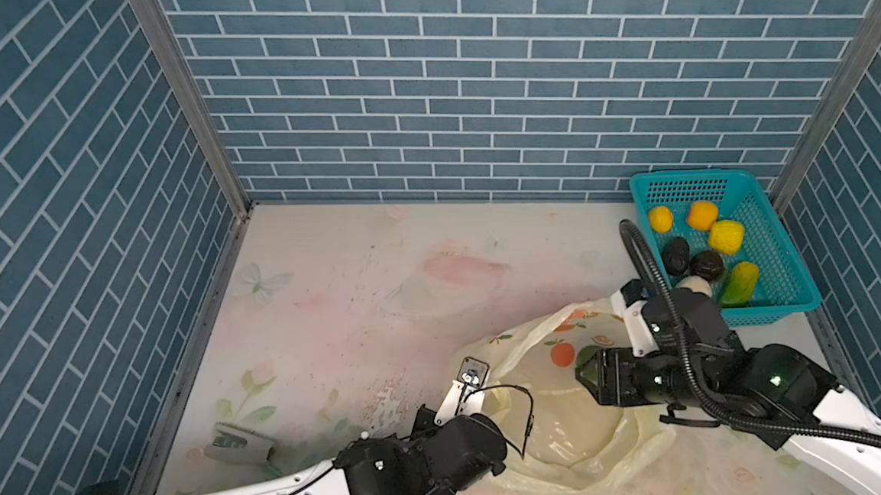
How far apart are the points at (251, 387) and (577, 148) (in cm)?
76.7
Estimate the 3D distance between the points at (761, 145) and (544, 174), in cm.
45.2
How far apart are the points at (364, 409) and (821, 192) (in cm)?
98.1
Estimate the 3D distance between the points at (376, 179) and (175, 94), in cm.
40.6
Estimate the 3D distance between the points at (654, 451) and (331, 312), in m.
0.629
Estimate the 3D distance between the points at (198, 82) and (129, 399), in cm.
57.0
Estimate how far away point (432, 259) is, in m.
1.144
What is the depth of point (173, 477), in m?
0.880
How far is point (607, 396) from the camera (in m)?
0.657
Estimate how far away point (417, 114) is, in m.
1.105
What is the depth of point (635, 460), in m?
0.744
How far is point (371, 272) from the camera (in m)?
1.127
